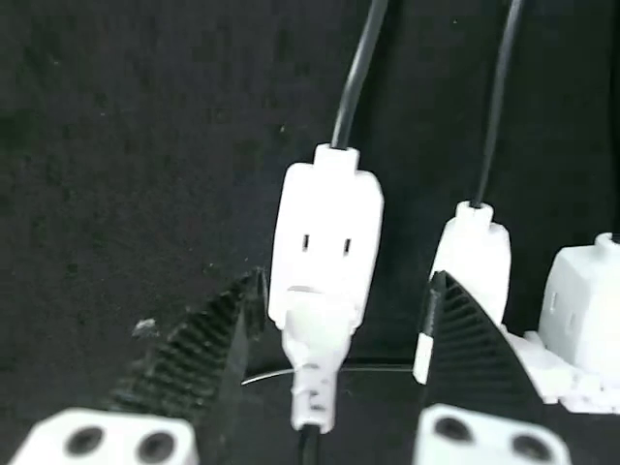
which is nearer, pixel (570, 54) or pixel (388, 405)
pixel (570, 54)

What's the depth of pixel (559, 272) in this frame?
5.5 in

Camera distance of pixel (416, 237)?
5.6 in

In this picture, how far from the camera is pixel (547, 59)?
4.6 in

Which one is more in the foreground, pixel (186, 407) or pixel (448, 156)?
pixel (186, 407)

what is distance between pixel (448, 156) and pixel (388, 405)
3.9 in

